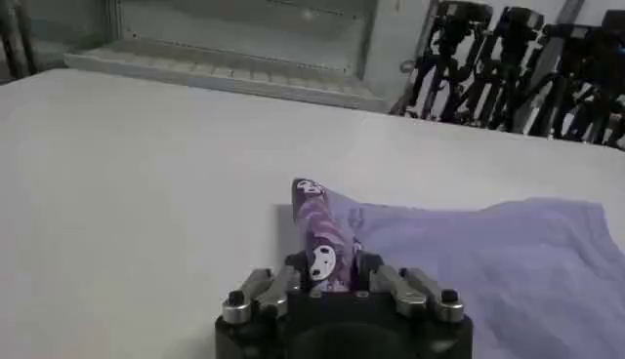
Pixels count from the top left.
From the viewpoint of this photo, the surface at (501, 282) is 0.240 m away.
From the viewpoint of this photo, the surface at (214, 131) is 0.414 m away.
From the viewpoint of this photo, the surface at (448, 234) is 0.283 m away.
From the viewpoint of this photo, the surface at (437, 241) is 0.274 m away.
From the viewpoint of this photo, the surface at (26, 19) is 0.715 m away.
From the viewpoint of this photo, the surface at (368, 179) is 0.372 m away.
